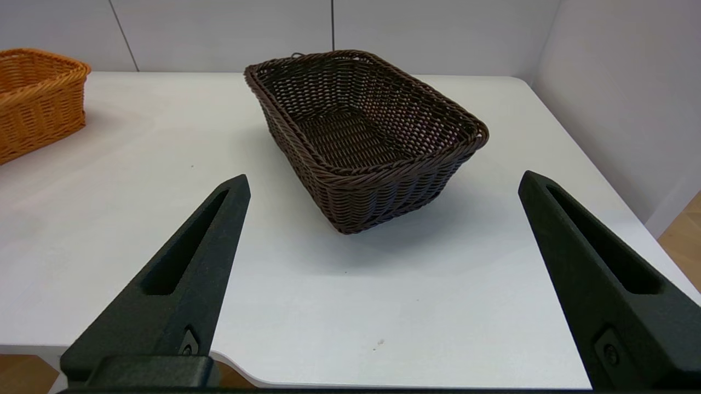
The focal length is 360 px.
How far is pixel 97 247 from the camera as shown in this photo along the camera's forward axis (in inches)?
15.40

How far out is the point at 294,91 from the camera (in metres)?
0.540

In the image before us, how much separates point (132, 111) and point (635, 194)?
2.688ft

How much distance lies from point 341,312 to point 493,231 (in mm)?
207

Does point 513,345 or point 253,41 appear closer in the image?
point 513,345

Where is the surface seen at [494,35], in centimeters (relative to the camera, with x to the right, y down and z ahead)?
(33.9, -33.6, 65.5)

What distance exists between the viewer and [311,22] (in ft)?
2.185

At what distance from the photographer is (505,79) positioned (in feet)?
2.367

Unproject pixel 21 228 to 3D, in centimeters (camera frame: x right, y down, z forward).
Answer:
(-37.2, 2.4, 41.7)

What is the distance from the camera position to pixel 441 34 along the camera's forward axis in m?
0.662

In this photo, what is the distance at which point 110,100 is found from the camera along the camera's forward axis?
2.241 feet

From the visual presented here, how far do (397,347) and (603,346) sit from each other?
0.237m

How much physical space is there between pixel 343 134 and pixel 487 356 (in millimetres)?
353

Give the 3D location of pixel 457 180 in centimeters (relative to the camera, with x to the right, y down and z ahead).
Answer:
(18.6, -3.9, 47.0)

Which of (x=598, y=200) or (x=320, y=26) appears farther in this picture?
(x=320, y=26)

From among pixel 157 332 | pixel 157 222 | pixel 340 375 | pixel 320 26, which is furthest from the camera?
pixel 320 26

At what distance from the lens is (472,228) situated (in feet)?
1.327

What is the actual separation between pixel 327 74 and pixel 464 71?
1.087 feet

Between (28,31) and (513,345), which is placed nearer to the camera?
(513,345)

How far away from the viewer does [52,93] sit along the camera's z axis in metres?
0.514

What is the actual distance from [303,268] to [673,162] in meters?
0.461

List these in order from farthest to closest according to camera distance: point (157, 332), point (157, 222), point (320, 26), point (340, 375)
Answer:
point (320, 26) → point (157, 222) → point (340, 375) → point (157, 332)

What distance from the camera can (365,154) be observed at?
1.625 ft
